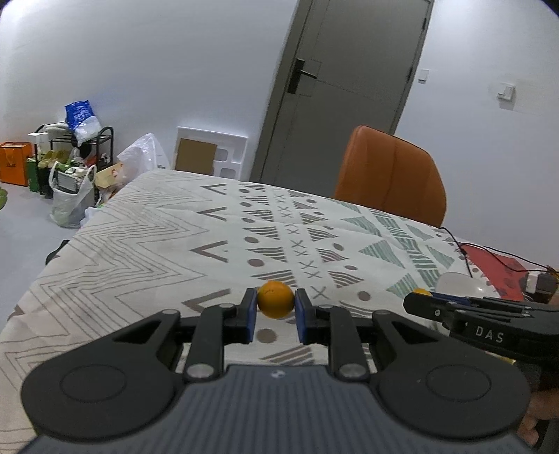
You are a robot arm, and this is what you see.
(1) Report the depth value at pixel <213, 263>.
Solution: around 0.273 m
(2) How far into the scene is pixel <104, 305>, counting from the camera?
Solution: around 0.184 m
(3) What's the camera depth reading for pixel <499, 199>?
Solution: around 0.798 m
